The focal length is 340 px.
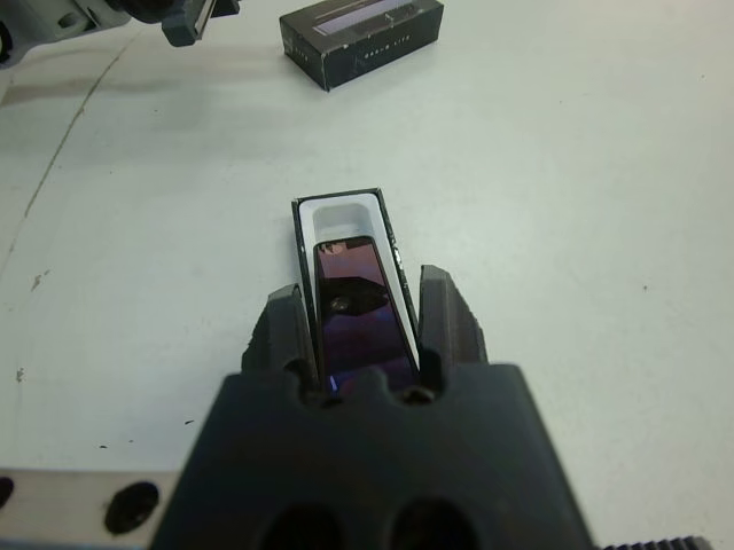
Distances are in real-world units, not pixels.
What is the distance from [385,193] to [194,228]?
116 millimetres

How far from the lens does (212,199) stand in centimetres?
20.7

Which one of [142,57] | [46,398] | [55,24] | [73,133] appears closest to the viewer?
[46,398]

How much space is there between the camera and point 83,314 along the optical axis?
0.17 m

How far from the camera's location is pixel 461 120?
9.62 inches

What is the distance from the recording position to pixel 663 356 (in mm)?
180

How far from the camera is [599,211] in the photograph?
0.22 metres

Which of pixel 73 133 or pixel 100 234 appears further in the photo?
pixel 73 133

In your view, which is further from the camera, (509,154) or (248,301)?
(509,154)

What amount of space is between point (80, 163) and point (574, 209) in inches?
12.45

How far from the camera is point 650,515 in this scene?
0.491 feet

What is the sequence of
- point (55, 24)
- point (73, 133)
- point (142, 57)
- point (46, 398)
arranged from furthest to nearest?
point (142, 57) → point (73, 133) → point (55, 24) → point (46, 398)

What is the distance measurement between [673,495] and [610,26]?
1.247 ft

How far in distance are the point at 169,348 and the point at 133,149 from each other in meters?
0.14

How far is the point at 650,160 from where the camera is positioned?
23.7 centimetres

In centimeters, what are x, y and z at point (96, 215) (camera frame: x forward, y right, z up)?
(19.9, -16.6, 4.6)

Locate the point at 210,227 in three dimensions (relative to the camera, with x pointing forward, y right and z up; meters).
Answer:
(0.199, -0.099, 0.039)

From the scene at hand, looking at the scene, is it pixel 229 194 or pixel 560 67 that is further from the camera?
pixel 560 67

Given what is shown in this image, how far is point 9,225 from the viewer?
0.19 metres

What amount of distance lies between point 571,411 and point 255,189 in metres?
0.21

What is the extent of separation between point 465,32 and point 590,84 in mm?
112

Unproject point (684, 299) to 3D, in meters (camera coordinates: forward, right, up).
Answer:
(0.194, 0.176, -0.003)

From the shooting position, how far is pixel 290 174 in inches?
8.56
